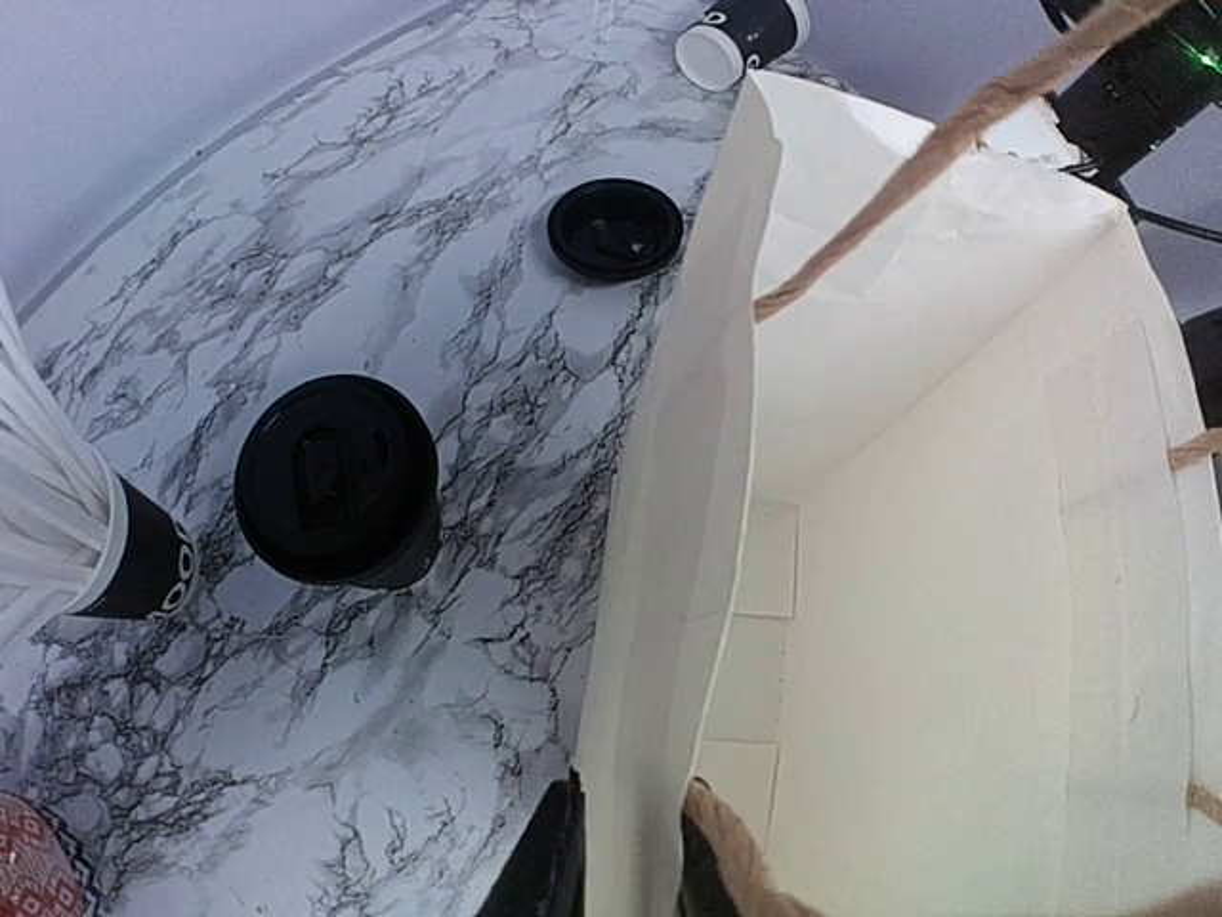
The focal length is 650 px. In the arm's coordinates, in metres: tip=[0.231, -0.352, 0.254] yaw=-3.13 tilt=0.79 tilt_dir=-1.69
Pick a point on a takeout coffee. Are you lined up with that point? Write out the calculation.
Takeout coffee: at (335, 478)
Where the gripper would land, going straight down: (572, 731)
Error right in the picture ≈ -0.098 m
Error up in the picture ≈ 0.096 m
Picture right, in the arm's axes = (cos(yaw), sin(yaw)) = (cos(-3.13), sin(-3.13)) = (-1.000, -0.012)
Picture up, in the arm's axes = (-sin(yaw), cos(yaw)) = (0.012, -1.000)
Move = error right × picture right + error up × picture up = -0.098 × (-1.000, -0.012) + 0.096 × (0.012, -1.000) = (0.099, -0.095) m
Target = tip + move = (0.231, -0.352) + (0.099, -0.095) = (0.330, -0.447) m
Length of the move = √(0.099² + (-0.095)²) = 0.137 m
Lined up (within 0.02 m)? 0.137 ≥ 0.02, so no
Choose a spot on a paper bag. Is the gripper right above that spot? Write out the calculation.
Paper bag: at (955, 574)
Where the gripper would land, going straight down: (572, 731)
Error right in the picture ≈ 0.127 m
Error up in the picture ≈ 0.054 m
Picture right, in the arm's axes = (cos(yaw), sin(yaw)) = (cos(-3.13), sin(-3.13)) = (-1.000, -0.012)
Picture up, in the arm's axes = (-sin(yaw), cos(yaw)) = (0.012, -1.000)
Move = error right × picture right + error up × picture up = 0.127 × (-1.000, -0.012) + 0.054 × (0.012, -1.000) = (-0.126, -0.056) m
Target = tip + move = (0.231, -0.352) + (-0.126, -0.056) = (0.105, -0.408) m
Length of the move = √((-0.126)² + (-0.056)²) = 0.138 m
Lined up (within 0.02 m)? 0.138 ≥ 0.02, so no
